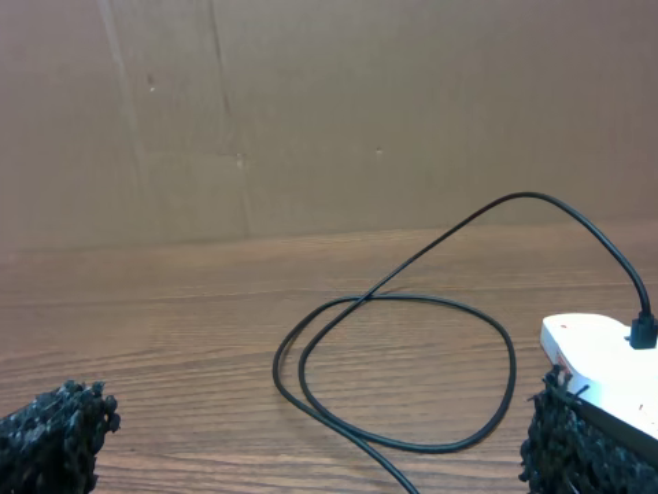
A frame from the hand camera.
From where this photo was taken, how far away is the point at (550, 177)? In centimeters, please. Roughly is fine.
Estimated at 59 centimeters.
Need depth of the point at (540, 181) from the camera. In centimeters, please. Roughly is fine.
Depth: 59 centimeters.
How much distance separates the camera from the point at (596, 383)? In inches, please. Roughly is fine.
Close to 11 inches.
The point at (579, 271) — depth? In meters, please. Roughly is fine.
I'd estimate 0.49 meters.
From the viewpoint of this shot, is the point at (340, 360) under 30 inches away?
yes
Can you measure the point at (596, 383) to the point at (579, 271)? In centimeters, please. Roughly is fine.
Straight line: 24 centimeters.
